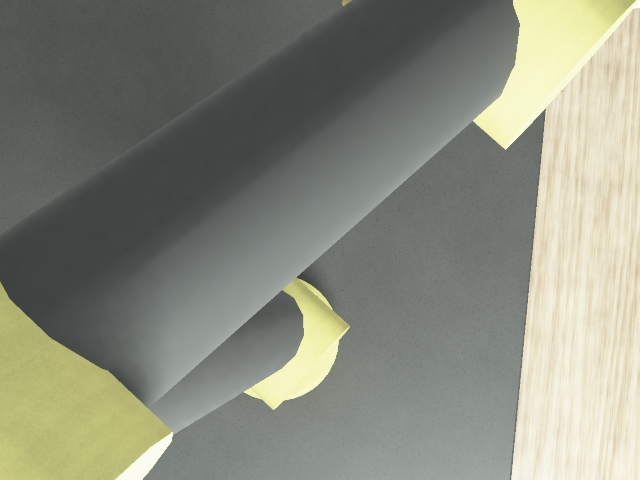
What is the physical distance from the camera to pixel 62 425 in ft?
0.936

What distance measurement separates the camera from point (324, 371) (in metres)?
1.068

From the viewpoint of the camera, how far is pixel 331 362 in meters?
1.071

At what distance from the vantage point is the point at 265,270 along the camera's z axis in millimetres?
366

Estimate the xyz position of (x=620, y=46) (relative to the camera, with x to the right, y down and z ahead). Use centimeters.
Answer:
(48.9, -31.5, 187.5)

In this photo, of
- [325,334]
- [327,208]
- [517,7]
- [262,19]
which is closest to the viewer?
[327,208]

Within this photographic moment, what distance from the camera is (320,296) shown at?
107.9cm

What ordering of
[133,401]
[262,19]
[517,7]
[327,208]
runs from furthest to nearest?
[262,19] > [517,7] > [327,208] > [133,401]

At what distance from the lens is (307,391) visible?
106.9 cm

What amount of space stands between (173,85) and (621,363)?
97.1 cm

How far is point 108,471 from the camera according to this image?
0.283 metres

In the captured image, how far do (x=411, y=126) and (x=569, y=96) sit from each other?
1505 mm

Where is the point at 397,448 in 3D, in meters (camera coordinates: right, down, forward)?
(0.074, 0.198, 1.092)

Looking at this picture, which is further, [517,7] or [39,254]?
[517,7]

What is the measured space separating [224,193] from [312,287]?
28.66 inches

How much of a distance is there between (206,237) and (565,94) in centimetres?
159.5

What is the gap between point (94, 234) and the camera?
0.331 metres

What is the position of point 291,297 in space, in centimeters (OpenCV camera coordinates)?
(-2.2, 4.4, 88.3)

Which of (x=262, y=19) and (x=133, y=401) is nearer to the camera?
(x=133, y=401)

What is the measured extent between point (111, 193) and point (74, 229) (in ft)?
0.063

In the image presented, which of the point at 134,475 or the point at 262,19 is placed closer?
the point at 134,475

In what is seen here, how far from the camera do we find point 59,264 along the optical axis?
1.051ft

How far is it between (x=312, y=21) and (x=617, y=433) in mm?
949
